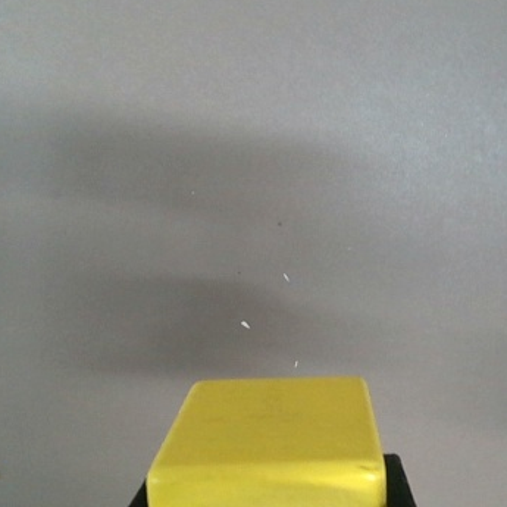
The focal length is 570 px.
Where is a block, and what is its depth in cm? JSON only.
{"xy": [265, 481], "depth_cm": 11.7}
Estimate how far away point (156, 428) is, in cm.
31.9
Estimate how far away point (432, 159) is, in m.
0.286
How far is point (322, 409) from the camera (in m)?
0.144
